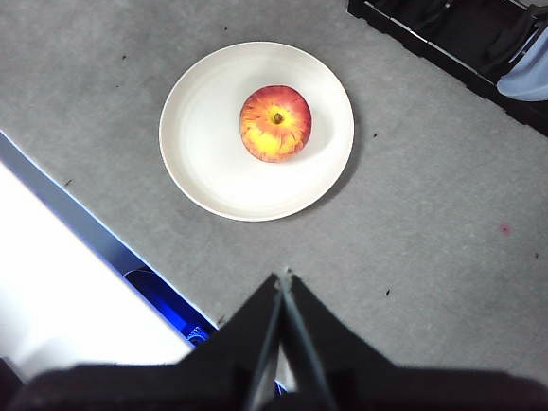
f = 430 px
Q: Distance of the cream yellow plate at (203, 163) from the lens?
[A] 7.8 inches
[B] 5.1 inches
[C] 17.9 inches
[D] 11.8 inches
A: C
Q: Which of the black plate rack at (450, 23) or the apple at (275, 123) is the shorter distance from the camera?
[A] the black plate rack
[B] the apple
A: B
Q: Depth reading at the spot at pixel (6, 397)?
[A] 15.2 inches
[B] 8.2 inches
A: A
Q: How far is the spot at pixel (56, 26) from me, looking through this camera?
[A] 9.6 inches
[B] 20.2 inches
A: B
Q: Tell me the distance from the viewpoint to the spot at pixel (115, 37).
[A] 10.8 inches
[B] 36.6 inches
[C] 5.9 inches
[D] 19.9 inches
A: D
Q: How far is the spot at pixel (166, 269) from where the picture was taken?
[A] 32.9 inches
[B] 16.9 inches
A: B
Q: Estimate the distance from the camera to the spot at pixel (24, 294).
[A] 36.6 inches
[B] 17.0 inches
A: B
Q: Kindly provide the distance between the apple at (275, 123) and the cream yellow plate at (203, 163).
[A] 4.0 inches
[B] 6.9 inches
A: A
